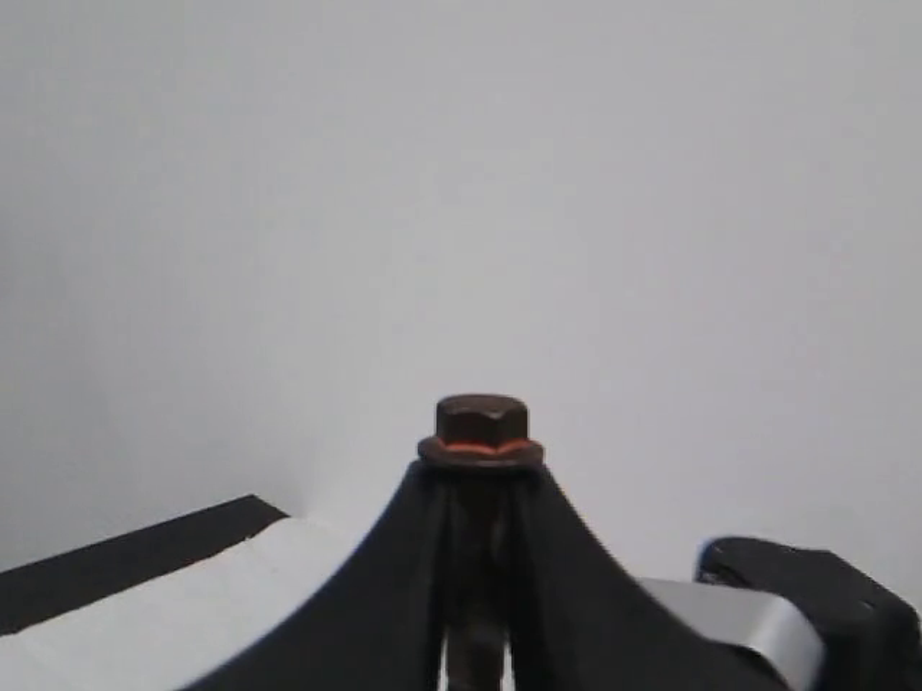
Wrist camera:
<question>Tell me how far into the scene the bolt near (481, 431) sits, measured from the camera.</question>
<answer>Estimated at 106 mm.</answer>
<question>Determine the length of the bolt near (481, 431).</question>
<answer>Roughly 14 mm.</answer>
